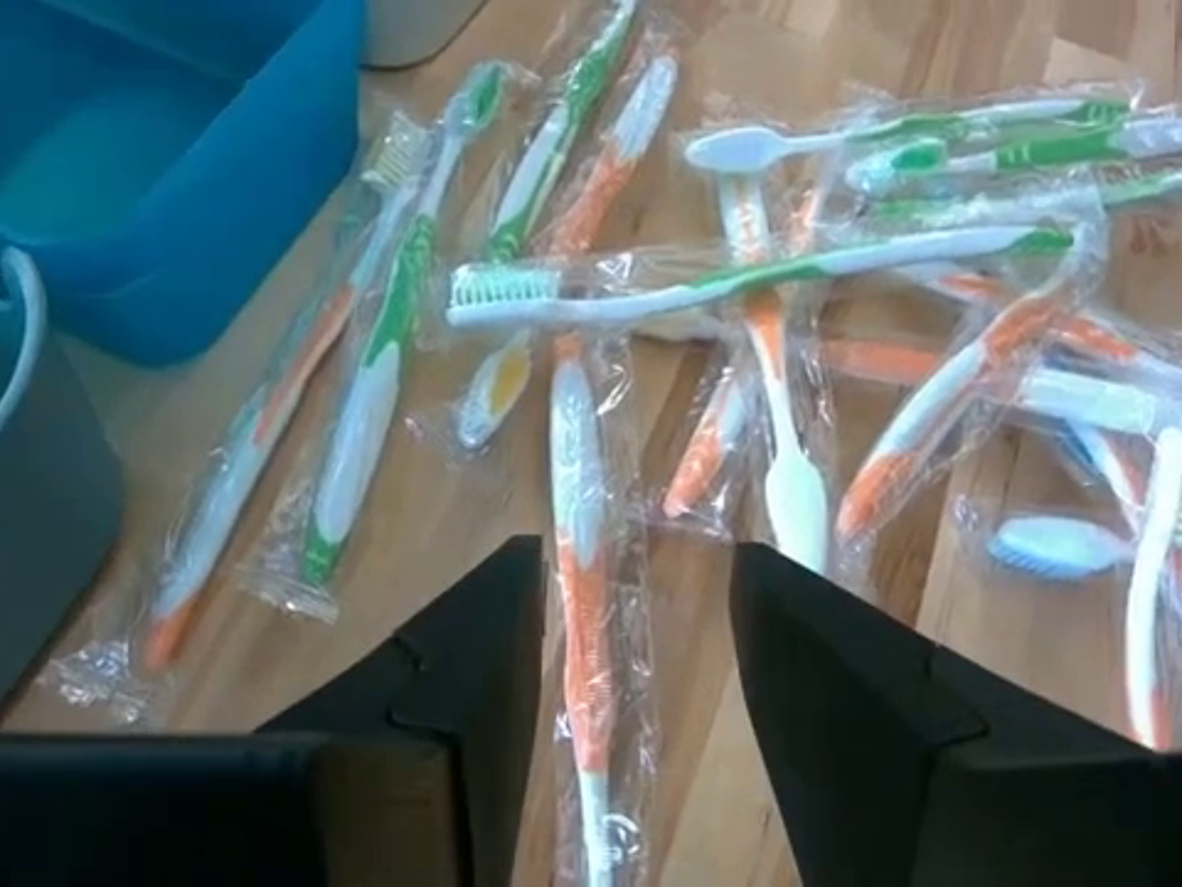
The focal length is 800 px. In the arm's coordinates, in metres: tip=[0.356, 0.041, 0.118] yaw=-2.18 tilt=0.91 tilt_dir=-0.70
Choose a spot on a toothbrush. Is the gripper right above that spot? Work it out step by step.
Toothbrush: at (471, 109)
Spot straight below the gripper: (555, 753)
Gap right in the picture ≈ -0.035 m
Gap up in the picture ≈ 0.204 m
Picture right, in the arm's axes = (cos(yaw), sin(yaw)) = (cos(-2.18), sin(-2.18)) = (-0.572, -0.820)
Picture up, in the arm's axes = (-sin(yaw), cos(yaw)) = (0.820, -0.572)
Move = gap right * picture right + gap up * picture up = -0.035 * (-0.572, -0.820) + 0.204 * (0.820, -0.572) = (0.187, -0.088) m
New position = tip + move = (0.356, 0.041) + (0.187, -0.088) = (0.543, -0.047) m
Distance to move = sqrt(0.187^2 + (-0.088)^2) = 0.207 m
Lined up (within 0.02 m)? 0.207 >= 0.02, so no
